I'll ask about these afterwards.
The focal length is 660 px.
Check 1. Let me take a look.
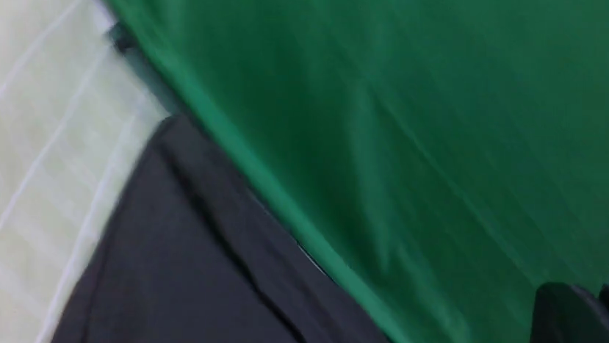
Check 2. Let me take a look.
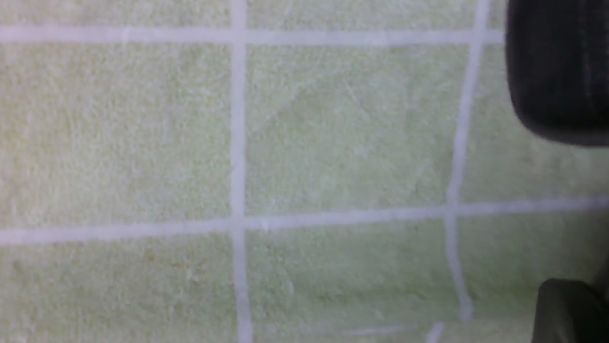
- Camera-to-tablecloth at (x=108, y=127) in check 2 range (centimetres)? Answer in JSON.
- {"answer_cm": 12.7}
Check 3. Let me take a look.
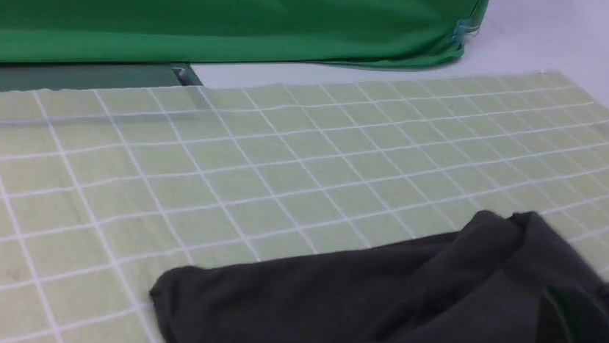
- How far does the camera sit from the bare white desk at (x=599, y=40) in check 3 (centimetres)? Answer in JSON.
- {"answer_cm": 103.0}
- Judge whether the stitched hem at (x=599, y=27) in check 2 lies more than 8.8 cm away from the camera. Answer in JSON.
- {"answer": true}
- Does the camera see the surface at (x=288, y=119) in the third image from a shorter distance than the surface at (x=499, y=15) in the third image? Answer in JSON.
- {"answer": true}
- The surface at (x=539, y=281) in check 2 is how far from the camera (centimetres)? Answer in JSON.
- {"answer_cm": 16.2}
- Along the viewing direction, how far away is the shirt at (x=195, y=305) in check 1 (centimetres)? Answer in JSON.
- {"answer_cm": 48.1}
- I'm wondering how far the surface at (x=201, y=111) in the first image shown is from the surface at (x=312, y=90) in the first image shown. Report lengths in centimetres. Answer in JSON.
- {"answer_cm": 10.9}
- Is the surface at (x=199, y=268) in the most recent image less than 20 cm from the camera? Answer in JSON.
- {"answer": false}
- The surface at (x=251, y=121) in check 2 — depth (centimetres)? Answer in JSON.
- {"answer_cm": 13.1}
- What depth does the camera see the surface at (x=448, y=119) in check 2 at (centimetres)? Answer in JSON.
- {"answer_cm": 13.9}
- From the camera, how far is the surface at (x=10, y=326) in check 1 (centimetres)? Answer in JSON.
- {"answer_cm": 33.4}
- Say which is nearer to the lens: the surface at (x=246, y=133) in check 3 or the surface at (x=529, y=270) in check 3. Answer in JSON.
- {"answer": "surface at (x=529, y=270) in check 3"}
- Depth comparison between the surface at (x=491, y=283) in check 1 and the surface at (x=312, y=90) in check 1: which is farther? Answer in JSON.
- {"answer": "surface at (x=491, y=283) in check 1"}
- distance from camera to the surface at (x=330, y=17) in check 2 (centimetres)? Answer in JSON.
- {"answer_cm": 12.5}
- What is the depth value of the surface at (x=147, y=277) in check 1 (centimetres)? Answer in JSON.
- {"answer_cm": 44.8}
